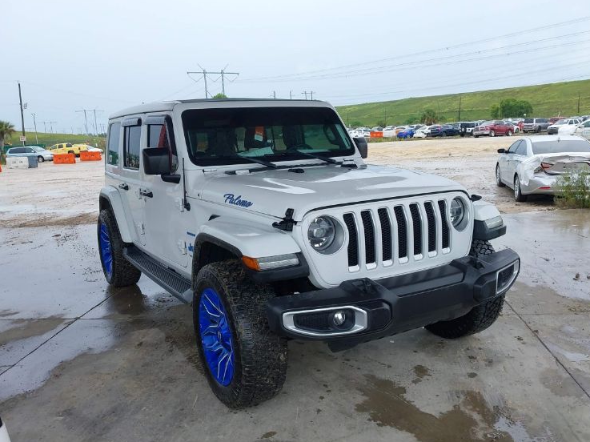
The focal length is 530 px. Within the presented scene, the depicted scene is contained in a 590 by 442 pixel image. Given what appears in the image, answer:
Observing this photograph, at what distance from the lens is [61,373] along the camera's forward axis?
13.1ft

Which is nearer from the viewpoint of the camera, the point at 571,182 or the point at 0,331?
the point at 0,331

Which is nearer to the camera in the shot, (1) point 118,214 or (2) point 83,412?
(2) point 83,412

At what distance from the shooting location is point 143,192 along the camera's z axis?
4.83 meters

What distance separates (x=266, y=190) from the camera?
11.1ft

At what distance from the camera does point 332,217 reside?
3.08 metres

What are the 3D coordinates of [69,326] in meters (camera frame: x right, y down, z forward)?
(-2.15, 1.00, 4.99)

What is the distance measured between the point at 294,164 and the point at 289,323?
1.86 m

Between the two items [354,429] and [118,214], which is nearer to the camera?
[354,429]

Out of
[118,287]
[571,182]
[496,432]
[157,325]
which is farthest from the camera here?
[571,182]

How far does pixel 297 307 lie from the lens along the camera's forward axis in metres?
2.81

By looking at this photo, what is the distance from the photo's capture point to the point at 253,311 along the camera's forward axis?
3030 mm

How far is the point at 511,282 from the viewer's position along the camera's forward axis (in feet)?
11.7

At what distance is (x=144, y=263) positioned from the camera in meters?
5.04

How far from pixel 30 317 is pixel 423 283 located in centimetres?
411

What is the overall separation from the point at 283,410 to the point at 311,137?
2.40 meters

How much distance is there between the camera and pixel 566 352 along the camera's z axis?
4.02 meters

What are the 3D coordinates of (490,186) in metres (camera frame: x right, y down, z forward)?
(5.23, -0.93, 14.28)

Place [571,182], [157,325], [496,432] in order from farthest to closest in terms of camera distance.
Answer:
[571,182]
[157,325]
[496,432]

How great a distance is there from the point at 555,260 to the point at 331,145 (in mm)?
3517

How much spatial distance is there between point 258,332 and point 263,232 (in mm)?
577

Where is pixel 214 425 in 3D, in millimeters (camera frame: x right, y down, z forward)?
(-491, 1241, 3178)

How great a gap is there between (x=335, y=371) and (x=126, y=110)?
3431 millimetres
